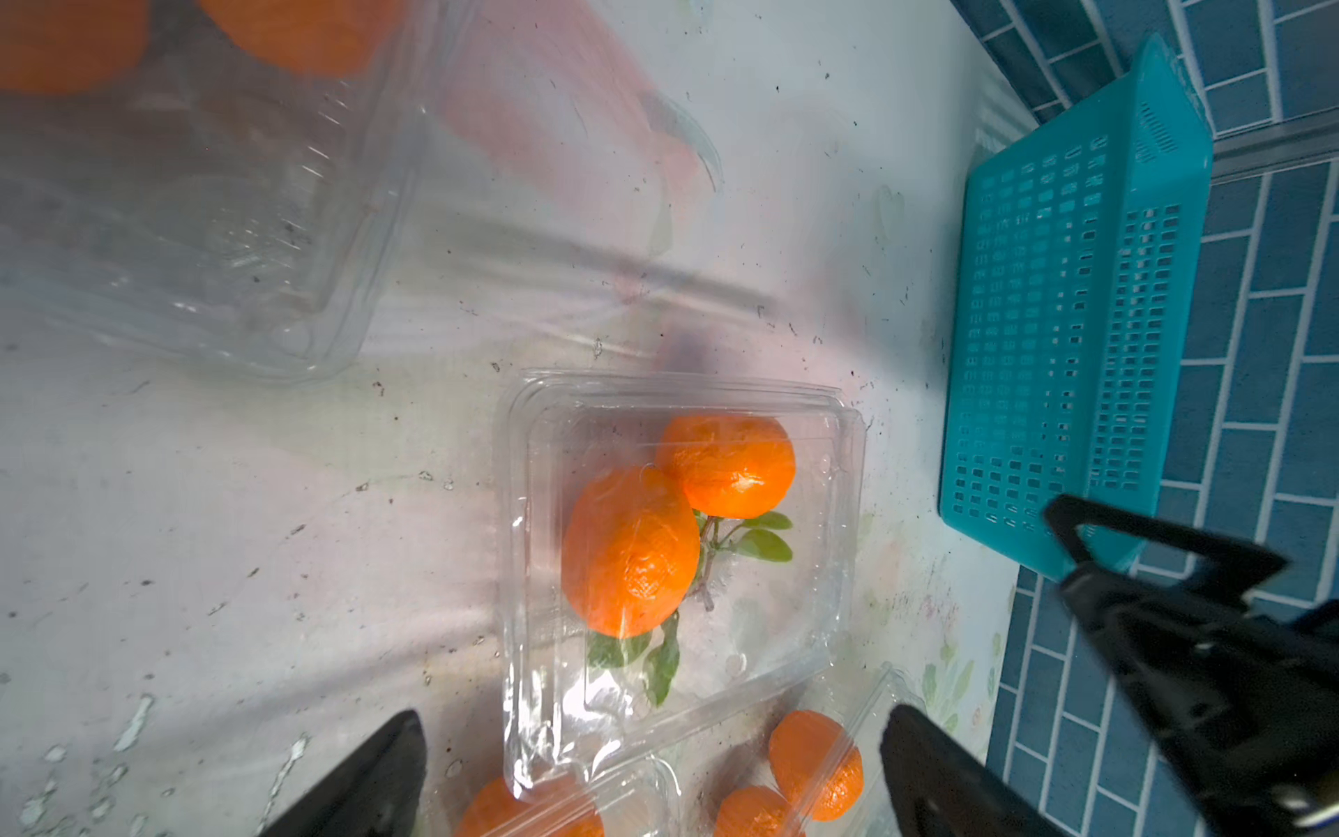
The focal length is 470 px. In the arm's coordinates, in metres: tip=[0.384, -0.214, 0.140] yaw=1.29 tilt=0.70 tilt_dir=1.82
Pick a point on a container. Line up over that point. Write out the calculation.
Container: at (583, 425)
Where the gripper would land: (480, 543)
Offset right in the image ≈ 0.047 m
Offset up in the image ≈ 0.043 m
Image right, in the arm's axes = (cos(yaw), sin(yaw)) = (cos(1.29), sin(1.29)) = (0.277, 0.961)
Image up, in the arm's axes = (-sin(yaw), cos(yaw)) = (-0.961, 0.277)
Move = offset right * image right + offset up * image up = 0.047 * (0.277, 0.961) + 0.043 * (-0.961, 0.277) = (-0.028, 0.057) m
Goal = tip + move = (0.384, -0.214) + (-0.028, 0.057) = (0.356, -0.157) m
Distance to move = sqrt((-0.028)^2 + 0.057^2) = 0.064 m
Lined up before the move (within 0.02 m)? 0.064 >= 0.02, so no
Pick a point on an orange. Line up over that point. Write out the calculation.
Orange: at (727, 457)
Where the gripper would land: (480, 543)
Offset right in the image ≈ 0.090 m
Offset up in the image ≈ 0.031 m
Image right, in the arm's axes = (cos(yaw), sin(yaw)) = (cos(1.29), sin(1.29)) = (0.277, 0.961)
Image up, in the arm's axes = (-sin(yaw), cos(yaw)) = (-0.961, 0.277)
Move = offset right * image right + offset up * image up = 0.090 * (0.277, 0.961) + 0.031 * (-0.961, 0.277) = (-0.005, 0.095) m
Goal = tip + move = (0.384, -0.214) + (-0.005, 0.095) = (0.379, -0.119) m
Distance to move = sqrt((-0.005)^2 + 0.095^2) = 0.095 m
Lined up before the move (within 0.02 m)? 0.095 >= 0.02, so no
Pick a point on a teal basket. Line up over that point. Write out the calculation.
Teal basket: at (1085, 204)
Where the gripper would land: (480, 543)
Offset right in the image ≈ 0.380 m
Offset up in the image ≈ 0.170 m
Image right, in the arm's axes = (cos(yaw), sin(yaw)) = (cos(1.29), sin(1.29)) = (0.277, 0.961)
Image up, in the arm's axes = (-sin(yaw), cos(yaw)) = (-0.961, 0.277)
Move = offset right * image right + offset up * image up = 0.380 * (0.277, 0.961) + 0.170 * (-0.961, 0.277) = (-0.058, 0.412) m
Goal = tip + move = (0.384, -0.214) + (-0.058, 0.412) = (0.326, 0.198) m
Distance to move = sqrt((-0.058)^2 + 0.412^2) = 0.416 m
Lined up before the move (within 0.02 m)? 0.416 >= 0.02, so no
